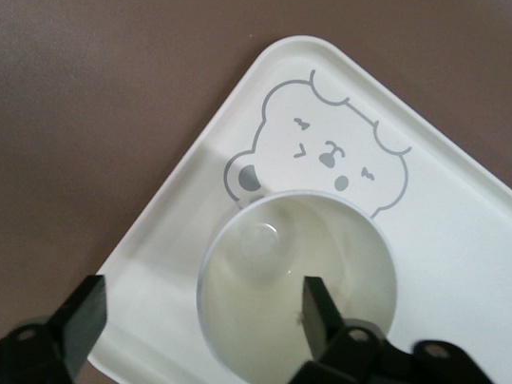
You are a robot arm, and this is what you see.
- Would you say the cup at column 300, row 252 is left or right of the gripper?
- right
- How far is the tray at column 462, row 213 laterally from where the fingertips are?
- 15.8 cm to the right
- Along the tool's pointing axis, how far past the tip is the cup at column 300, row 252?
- 3.6 cm
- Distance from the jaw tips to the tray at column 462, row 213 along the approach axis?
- 6.8 cm
